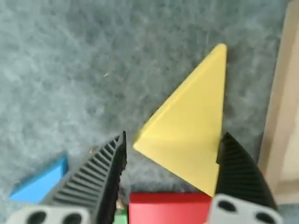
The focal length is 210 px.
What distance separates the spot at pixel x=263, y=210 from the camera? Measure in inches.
It's about 2.9 inches away.
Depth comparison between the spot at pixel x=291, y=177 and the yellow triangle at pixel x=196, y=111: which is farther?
The more distant is the spot at pixel x=291, y=177.
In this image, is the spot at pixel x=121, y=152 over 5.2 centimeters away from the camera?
Yes
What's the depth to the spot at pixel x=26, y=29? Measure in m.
I'd say 0.100 meters.
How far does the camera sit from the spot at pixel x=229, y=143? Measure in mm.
It's 112 millimeters away.
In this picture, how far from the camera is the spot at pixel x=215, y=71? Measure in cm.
10.1 centimeters from the camera.
